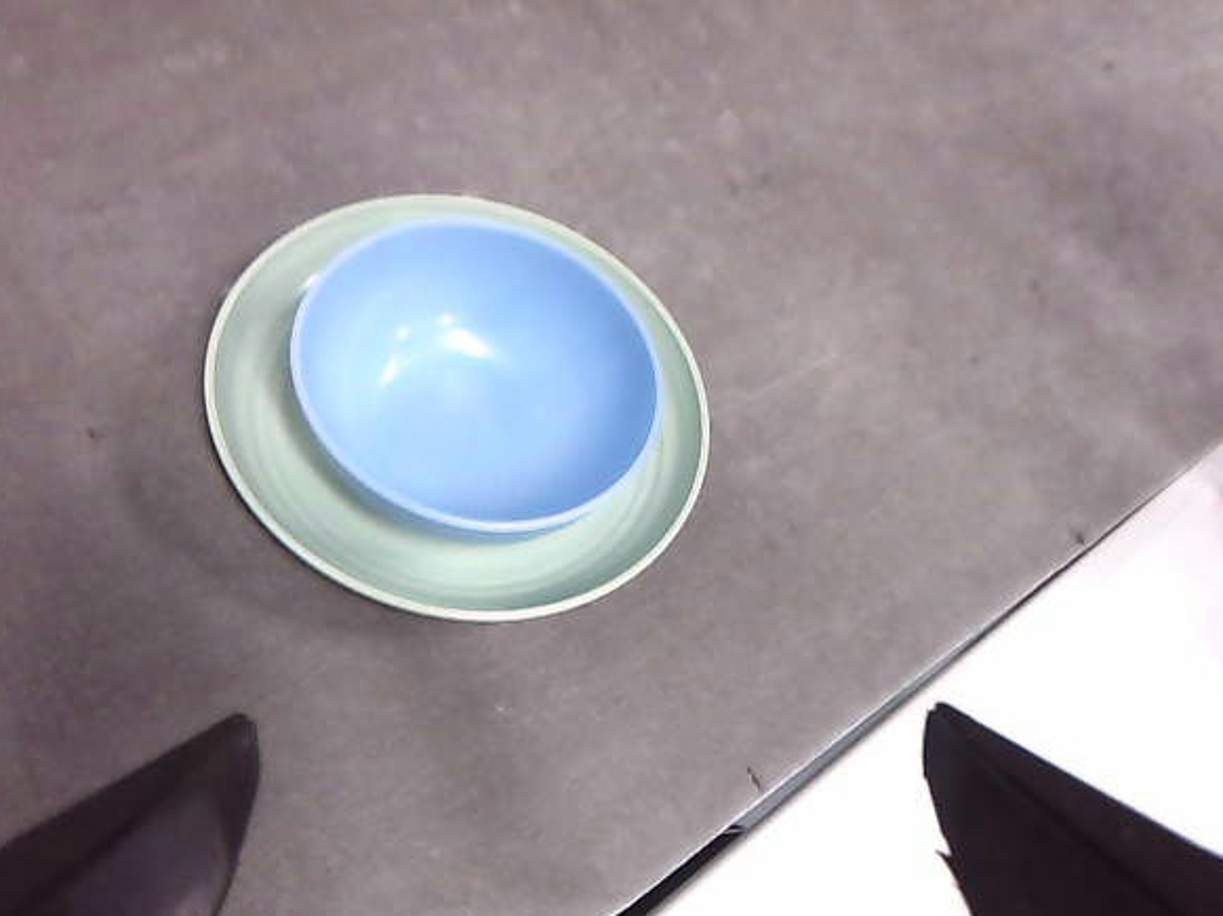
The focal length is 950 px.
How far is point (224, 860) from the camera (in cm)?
11.3
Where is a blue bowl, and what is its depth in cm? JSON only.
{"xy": [478, 373], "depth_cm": 40.8}
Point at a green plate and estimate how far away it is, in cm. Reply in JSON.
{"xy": [417, 569], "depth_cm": 35.7}
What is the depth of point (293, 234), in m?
0.40
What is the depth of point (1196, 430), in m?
0.53
